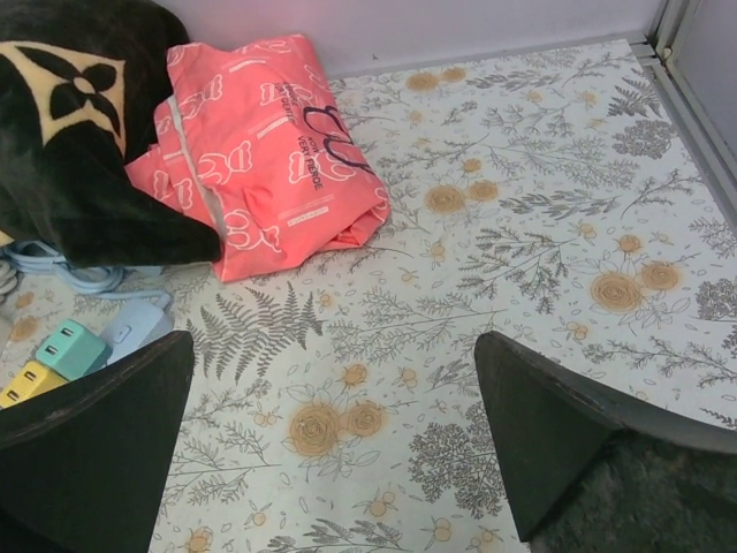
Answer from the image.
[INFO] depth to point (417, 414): 0.396 m
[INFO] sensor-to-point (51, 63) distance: 0.414 m
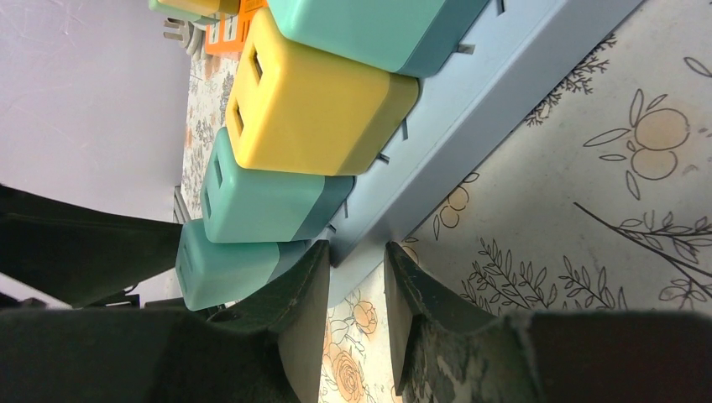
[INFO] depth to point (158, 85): 0.560 m
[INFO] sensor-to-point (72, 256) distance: 0.153 m
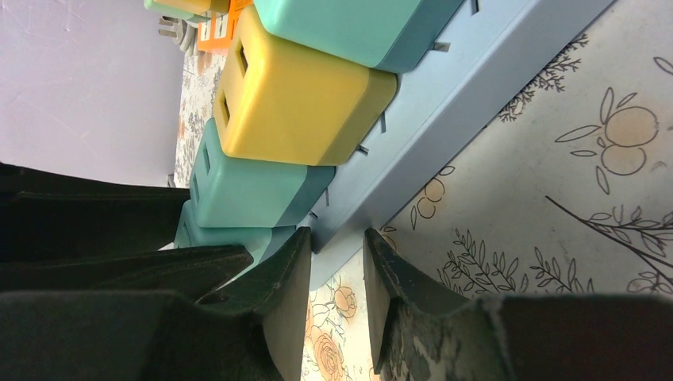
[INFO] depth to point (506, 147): 0.107 m
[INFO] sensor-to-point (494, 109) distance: 0.104 m
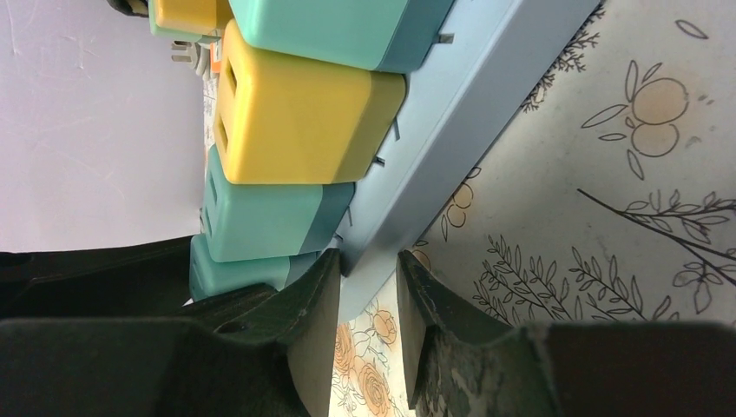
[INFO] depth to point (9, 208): 0.522 m
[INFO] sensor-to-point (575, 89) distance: 0.094 m
